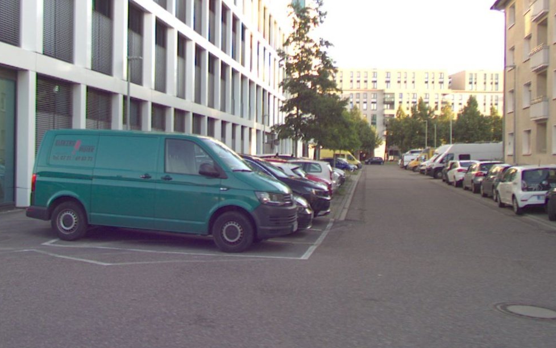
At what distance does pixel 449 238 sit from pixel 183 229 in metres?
5.71

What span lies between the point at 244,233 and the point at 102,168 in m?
2.67

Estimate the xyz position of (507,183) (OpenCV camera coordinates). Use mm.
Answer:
(7528, 293, 19858)

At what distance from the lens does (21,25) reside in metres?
13.5

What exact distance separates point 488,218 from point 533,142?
19.4m

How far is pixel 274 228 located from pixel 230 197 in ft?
2.74

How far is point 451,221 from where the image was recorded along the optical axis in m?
15.8

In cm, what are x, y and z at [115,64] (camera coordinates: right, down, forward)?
(-560, -366, 1886)

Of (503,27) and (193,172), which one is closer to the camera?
(193,172)

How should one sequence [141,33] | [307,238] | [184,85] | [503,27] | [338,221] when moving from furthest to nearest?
[503,27]
[184,85]
[141,33]
[338,221]
[307,238]

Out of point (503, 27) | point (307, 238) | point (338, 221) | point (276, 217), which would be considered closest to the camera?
point (276, 217)

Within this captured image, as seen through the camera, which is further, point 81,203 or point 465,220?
point 465,220

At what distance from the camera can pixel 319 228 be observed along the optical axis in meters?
13.9

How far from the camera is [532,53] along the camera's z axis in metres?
33.1

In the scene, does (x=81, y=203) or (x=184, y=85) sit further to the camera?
(x=184, y=85)

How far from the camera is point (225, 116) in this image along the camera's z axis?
33870 mm

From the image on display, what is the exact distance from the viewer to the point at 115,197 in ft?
30.8

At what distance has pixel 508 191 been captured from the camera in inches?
788

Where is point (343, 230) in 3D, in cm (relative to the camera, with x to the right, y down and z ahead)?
(147, 126, 1359)

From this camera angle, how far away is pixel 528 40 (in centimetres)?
3601

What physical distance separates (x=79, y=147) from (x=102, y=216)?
123 cm

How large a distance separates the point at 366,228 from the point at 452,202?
982 centimetres

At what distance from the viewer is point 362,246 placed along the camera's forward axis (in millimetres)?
10585
